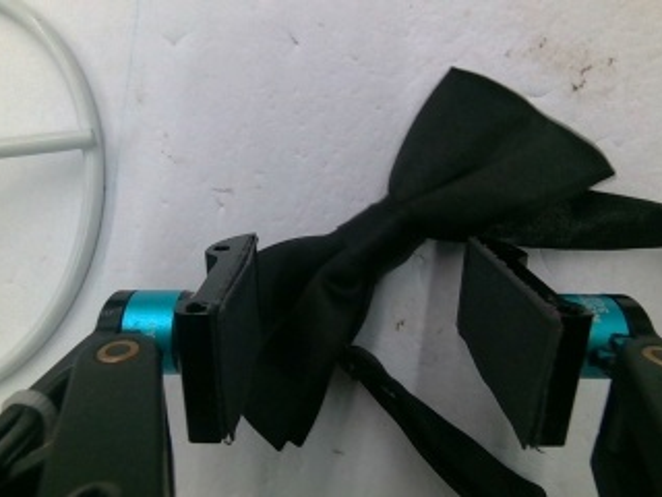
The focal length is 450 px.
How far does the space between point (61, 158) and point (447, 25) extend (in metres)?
0.119

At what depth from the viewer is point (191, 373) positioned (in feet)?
0.224

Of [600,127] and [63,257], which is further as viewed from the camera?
[63,257]

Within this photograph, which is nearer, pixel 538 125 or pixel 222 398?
pixel 222 398

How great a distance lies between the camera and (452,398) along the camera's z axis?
115mm

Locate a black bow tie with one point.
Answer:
[437, 208]

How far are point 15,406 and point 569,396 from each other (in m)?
0.080

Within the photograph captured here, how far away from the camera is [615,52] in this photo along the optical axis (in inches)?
4.41

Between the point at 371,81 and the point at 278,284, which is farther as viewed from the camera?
the point at 371,81

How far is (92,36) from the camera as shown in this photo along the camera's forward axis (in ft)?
0.443

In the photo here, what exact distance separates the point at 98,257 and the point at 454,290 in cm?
10.3

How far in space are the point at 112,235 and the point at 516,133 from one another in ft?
0.371

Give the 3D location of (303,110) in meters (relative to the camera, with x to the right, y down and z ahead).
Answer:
(-0.008, -0.038, 0.124)

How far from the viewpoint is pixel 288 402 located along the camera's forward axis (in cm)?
9.3

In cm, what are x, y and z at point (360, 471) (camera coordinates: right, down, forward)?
(0.8, 5.8, 11.7)

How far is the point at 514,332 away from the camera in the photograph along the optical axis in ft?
0.250

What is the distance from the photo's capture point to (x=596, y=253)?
0.363ft

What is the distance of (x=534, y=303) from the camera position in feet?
0.230
